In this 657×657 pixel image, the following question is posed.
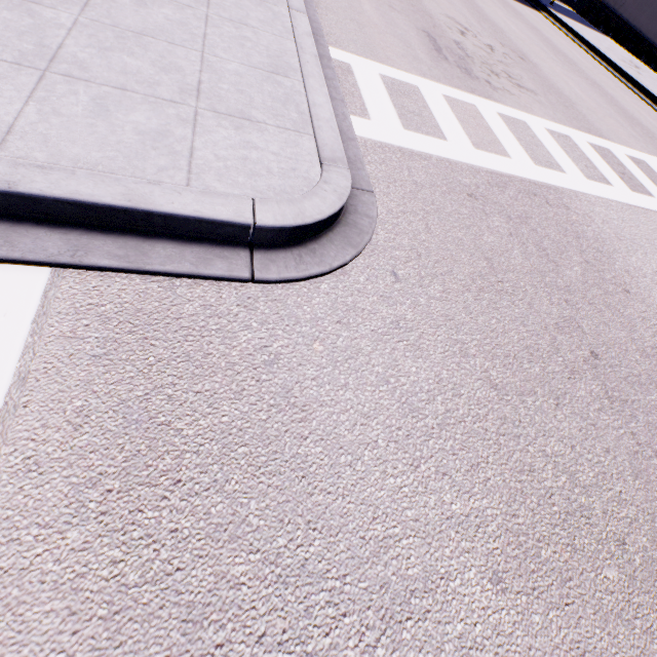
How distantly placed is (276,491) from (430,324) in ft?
6.55

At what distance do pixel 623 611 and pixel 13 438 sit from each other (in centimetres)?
399

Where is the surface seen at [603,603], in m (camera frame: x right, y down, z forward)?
(1.89, 1.89, 2.26)

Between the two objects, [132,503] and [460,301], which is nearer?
[132,503]

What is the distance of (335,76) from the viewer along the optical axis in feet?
17.2

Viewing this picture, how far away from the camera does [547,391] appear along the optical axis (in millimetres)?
3146

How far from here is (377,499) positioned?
2.15m

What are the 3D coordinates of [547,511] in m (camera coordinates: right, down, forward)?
(1.66, 1.39, 2.49)

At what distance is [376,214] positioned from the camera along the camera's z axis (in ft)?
12.0

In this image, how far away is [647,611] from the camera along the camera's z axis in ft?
7.61

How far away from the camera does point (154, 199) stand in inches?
98.9

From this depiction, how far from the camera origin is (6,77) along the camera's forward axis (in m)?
2.74

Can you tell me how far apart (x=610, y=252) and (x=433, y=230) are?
3.37m

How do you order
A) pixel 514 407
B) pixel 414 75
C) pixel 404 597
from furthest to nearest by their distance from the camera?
1. pixel 414 75
2. pixel 514 407
3. pixel 404 597

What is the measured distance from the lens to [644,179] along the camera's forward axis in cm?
778

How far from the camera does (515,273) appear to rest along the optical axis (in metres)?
4.03

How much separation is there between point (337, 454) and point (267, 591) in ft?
2.70

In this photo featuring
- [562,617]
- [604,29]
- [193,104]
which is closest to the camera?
[562,617]

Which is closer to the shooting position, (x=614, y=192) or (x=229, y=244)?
(x=229, y=244)

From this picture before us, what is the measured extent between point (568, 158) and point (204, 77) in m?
7.19

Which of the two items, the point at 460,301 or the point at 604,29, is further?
the point at 604,29

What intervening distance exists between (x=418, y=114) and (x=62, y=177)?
544 centimetres

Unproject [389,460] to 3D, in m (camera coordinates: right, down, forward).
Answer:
(0.43, 0.93, 2.32)
